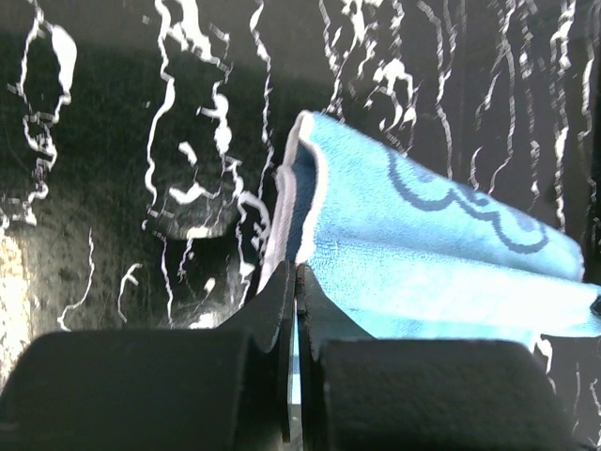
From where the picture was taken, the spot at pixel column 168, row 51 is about 17 cm away.
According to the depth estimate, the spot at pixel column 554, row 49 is 31 cm from the camera.
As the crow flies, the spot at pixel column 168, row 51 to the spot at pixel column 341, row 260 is 13 cm.
